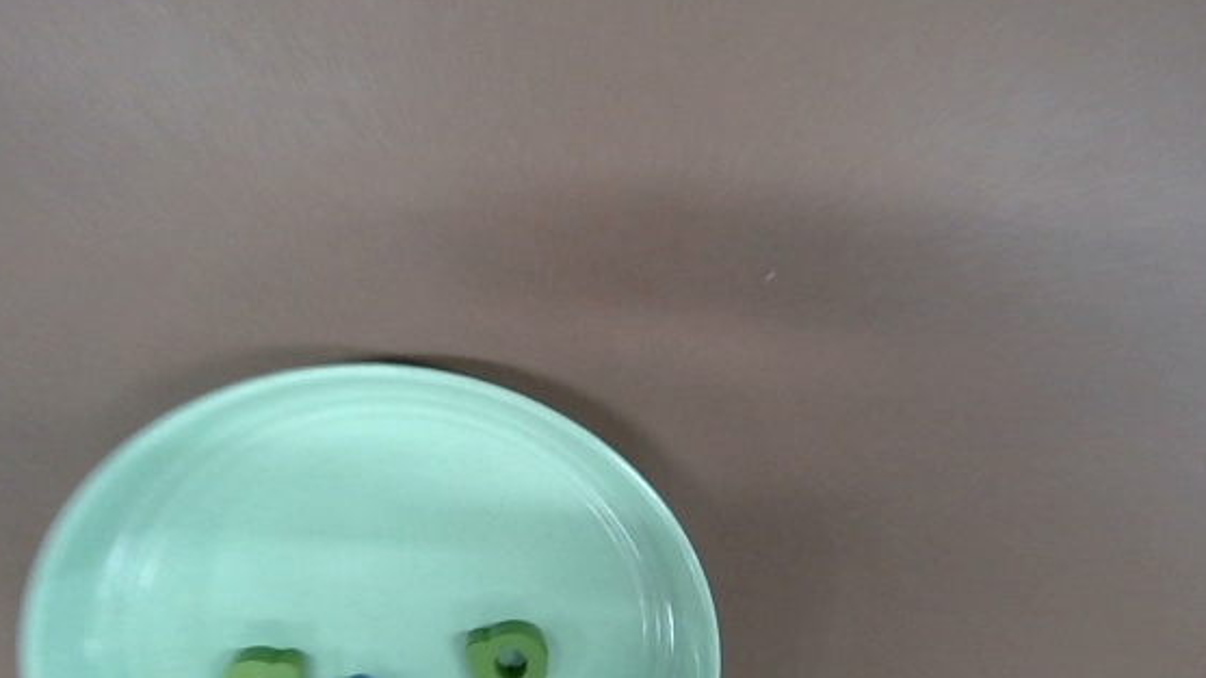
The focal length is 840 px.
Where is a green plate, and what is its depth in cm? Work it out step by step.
Pixel: (358, 516)
Opposite edges: (20, 650), (717, 650)
Size in pixels = 717 − 20 = 697 px
True size ≈ 19.7 cm
Distance from the camera = focal length × true size / size in pixels = 840 × 19.7 / 697 = 23.7 cm
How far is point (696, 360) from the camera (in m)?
0.258
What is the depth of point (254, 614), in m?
0.261
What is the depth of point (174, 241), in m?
0.228
